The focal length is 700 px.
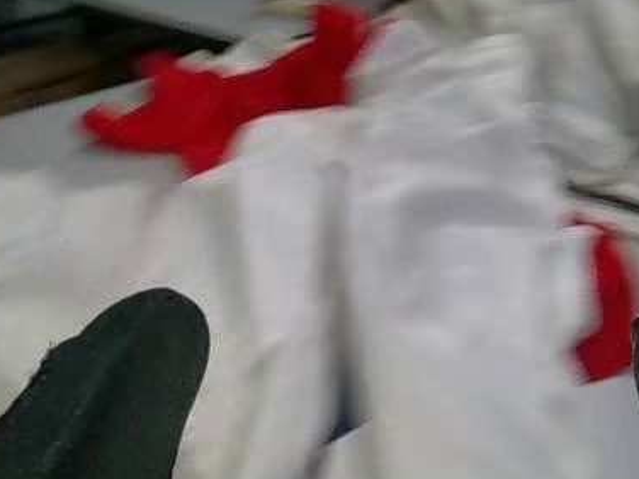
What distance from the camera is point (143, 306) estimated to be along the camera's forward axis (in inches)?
3.50

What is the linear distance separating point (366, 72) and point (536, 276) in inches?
8.26

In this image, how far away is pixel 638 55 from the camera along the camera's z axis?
17.68 inches

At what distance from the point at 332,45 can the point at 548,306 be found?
0.281 m

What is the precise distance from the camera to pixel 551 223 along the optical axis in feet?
0.990

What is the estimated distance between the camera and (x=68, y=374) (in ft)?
0.239

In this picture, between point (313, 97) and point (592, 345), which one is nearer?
point (592, 345)

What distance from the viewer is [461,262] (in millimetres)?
263

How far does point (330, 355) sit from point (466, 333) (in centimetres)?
4.7

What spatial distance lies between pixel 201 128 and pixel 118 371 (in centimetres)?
48.1

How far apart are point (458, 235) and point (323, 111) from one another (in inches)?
6.93

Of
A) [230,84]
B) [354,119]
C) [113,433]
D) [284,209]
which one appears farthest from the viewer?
[230,84]

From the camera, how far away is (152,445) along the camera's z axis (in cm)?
8.2

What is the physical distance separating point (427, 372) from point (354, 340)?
0.026m

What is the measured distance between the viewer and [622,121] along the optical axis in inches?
17.49

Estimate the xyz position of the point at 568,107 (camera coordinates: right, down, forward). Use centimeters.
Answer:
(16.9, -8.9, 46.4)

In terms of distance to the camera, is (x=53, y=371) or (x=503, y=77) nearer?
(x=53, y=371)

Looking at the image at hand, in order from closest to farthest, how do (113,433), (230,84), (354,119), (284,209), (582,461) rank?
(113,433) → (582,461) → (284,209) → (354,119) → (230,84)

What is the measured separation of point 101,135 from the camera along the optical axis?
553mm

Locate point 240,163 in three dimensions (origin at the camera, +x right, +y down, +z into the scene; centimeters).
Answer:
(-3.5, -3.4, 32.2)

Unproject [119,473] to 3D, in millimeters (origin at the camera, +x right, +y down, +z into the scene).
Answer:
(-21, 25, 72)

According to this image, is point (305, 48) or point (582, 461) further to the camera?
point (305, 48)

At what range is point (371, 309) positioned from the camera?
0.739 feet
